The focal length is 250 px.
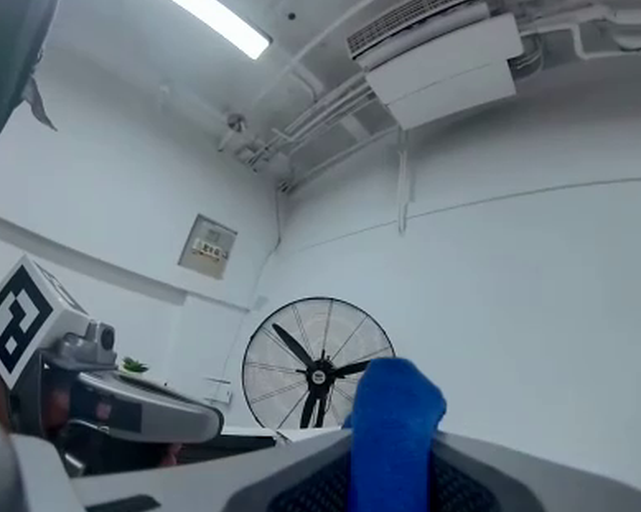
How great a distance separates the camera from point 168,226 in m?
2.40

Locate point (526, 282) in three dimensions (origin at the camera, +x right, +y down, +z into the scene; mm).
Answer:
(911, 84, 863)

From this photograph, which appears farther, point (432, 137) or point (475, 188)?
point (432, 137)

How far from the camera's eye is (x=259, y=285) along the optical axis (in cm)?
287.5

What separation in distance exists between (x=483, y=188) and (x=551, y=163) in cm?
41.9

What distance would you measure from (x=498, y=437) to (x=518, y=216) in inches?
42.83

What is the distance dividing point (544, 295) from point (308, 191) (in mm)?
2653

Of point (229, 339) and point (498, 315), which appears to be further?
point (229, 339)

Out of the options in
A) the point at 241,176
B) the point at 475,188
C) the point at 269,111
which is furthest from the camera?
the point at 241,176

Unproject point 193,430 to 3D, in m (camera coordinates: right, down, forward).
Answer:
(-0.094, 0.112, 0.142)

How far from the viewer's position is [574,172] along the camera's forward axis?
0.86 m

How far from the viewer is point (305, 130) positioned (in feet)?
7.85

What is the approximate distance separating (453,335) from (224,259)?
240.2 cm

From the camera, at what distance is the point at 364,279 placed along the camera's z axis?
1.69m

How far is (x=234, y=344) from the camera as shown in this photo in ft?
8.70

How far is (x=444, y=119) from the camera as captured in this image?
1826mm

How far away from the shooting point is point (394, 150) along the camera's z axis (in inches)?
83.60

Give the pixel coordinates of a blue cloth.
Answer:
(393, 402)
